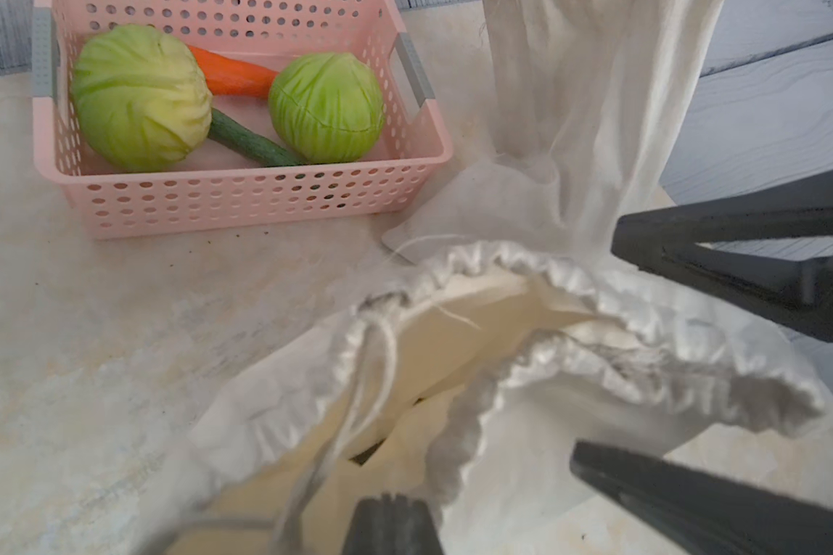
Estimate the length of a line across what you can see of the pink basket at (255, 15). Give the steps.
Physical size: about 28.4 cm
Opposite edges: (34, 93), (432, 93)
Apparent size = 432 - 34 = 398 px
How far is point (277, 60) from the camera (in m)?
0.477
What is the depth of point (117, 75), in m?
0.319
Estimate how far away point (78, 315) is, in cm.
32.3
